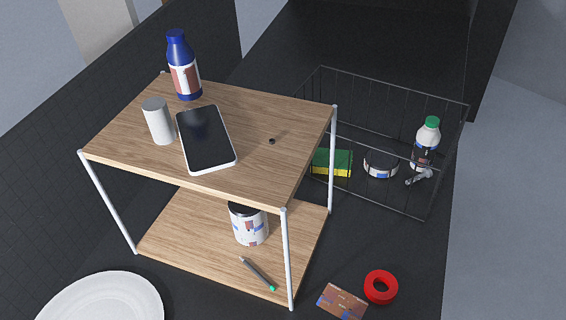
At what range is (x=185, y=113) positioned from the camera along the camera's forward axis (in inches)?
28.09

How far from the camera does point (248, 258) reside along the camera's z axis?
84.6 centimetres

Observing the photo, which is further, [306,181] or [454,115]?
[454,115]

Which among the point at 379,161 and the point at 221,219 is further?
the point at 379,161

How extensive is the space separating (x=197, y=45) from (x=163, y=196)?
0.857m

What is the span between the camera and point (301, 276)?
811mm

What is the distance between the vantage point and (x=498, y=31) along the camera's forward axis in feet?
6.249

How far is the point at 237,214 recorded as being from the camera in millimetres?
791

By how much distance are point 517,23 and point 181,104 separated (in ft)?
7.477

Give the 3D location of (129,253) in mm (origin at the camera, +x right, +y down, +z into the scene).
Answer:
(-331, 201, 888)

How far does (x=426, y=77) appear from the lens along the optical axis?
1.288 m

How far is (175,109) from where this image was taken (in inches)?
29.06

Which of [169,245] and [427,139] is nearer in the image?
[169,245]

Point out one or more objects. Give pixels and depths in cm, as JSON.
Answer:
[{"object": "bottle", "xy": [426, 143], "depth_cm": 94.3}, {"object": "can", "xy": [381, 163], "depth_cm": 99.0}]

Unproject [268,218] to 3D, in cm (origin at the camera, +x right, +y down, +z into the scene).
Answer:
(-3.2, 13.0, 91.5)

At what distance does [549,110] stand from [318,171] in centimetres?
195.8

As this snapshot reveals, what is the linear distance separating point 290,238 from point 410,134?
1.530 feet

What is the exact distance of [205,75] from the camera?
1.770m
